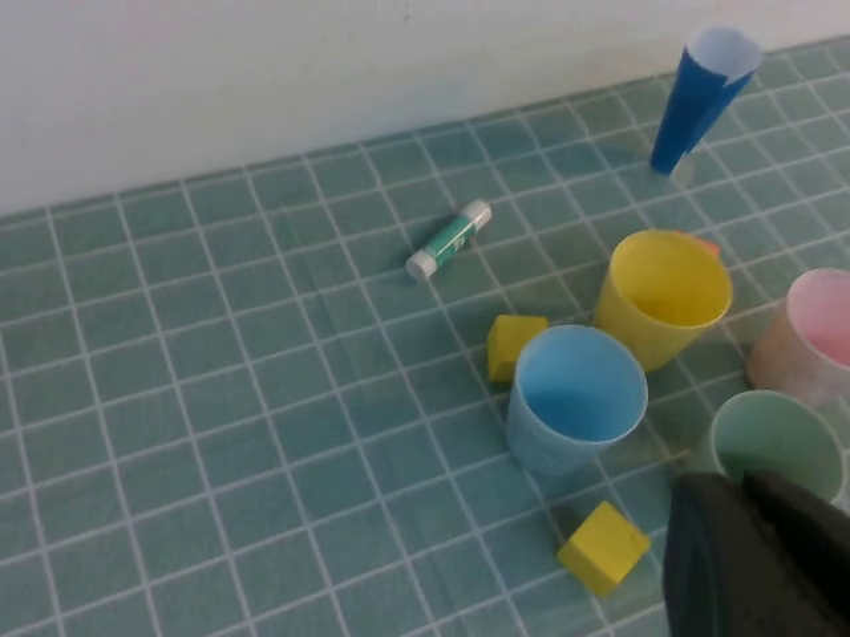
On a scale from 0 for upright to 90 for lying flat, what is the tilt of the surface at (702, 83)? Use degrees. 2°.
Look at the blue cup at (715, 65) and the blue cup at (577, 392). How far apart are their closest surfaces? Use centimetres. 23.3 cm.
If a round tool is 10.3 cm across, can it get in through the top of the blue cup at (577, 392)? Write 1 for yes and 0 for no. 0
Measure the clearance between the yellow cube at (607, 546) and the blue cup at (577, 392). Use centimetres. 2.1 cm.
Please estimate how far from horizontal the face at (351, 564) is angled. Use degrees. 0°.
